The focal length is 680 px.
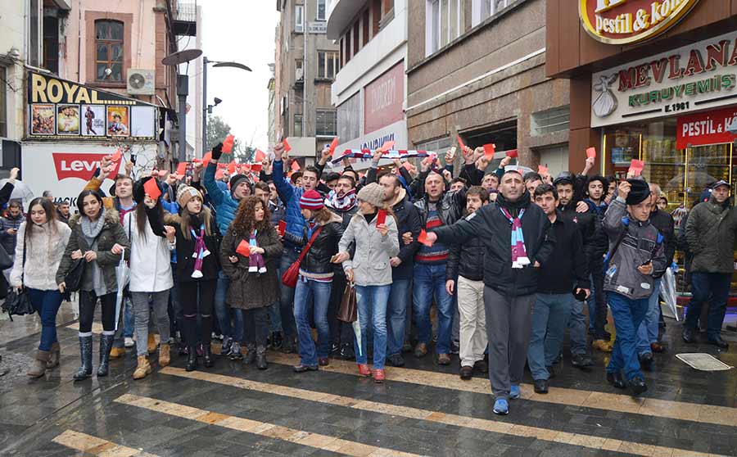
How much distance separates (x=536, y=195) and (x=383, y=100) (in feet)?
62.9

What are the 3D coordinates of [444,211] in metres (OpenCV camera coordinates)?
(0.84, -0.19, 7.55)

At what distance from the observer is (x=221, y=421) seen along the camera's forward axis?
5.71 metres

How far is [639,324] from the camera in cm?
666

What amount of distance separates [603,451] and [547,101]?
9.57 meters

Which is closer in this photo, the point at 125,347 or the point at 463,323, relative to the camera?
the point at 463,323

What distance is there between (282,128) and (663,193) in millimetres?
59696

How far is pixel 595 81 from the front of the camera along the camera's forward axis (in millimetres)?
11836

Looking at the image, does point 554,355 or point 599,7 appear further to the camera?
point 599,7

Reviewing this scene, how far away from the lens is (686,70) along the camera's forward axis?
9.91 metres

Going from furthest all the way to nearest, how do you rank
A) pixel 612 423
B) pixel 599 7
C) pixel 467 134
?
pixel 467 134 > pixel 599 7 > pixel 612 423

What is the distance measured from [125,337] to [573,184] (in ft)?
19.1

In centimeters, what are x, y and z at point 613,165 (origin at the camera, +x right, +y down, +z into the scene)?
(427, -111, 1181)

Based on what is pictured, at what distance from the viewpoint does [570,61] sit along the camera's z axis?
1172cm

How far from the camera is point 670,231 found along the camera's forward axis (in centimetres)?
775

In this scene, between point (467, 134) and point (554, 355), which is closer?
point (554, 355)

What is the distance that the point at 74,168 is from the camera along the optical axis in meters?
18.2

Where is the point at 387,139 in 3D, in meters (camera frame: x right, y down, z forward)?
(0.68, -3.13, 23.92)

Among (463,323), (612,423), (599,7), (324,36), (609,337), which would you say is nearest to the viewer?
(612,423)

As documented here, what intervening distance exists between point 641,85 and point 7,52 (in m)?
16.4

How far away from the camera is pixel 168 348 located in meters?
7.69

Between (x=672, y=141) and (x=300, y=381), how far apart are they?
23.6ft

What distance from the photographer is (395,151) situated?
35.6 ft
